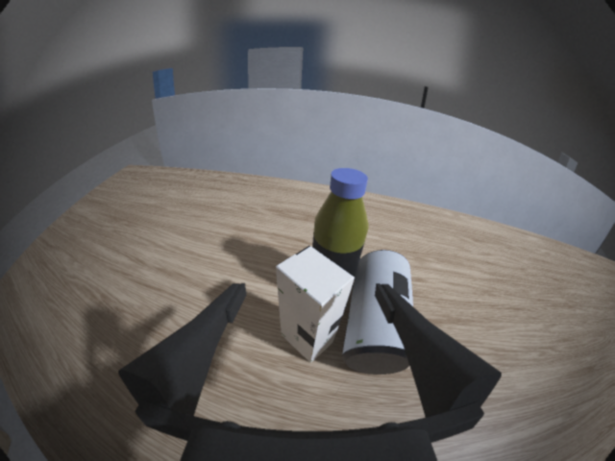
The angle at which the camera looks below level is 39 deg.
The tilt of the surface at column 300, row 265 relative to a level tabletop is 0 deg.
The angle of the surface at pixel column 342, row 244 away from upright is 0 deg.
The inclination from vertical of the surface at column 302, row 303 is 0 deg.
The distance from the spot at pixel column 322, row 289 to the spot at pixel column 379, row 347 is 7 centimetres.
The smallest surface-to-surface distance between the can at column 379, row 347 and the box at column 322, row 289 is 1 centimetre.
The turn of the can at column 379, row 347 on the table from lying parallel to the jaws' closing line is 77 deg.
